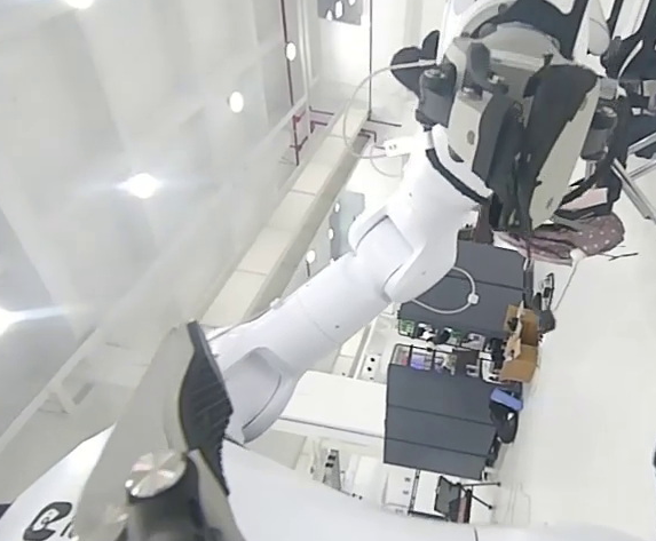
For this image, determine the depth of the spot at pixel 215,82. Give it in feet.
21.3 ft.
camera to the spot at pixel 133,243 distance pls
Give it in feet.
19.7 ft.
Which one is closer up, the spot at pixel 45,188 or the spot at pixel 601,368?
The spot at pixel 601,368.
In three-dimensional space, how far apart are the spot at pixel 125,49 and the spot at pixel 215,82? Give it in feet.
3.7 ft.
